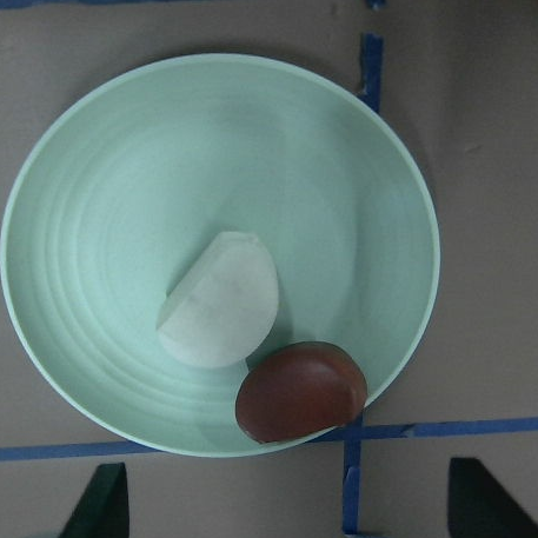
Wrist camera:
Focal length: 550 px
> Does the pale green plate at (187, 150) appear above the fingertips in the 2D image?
Yes.
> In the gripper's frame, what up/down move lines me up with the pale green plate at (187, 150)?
10.7 cm up.
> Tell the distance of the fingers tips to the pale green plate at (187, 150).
15.0 cm.
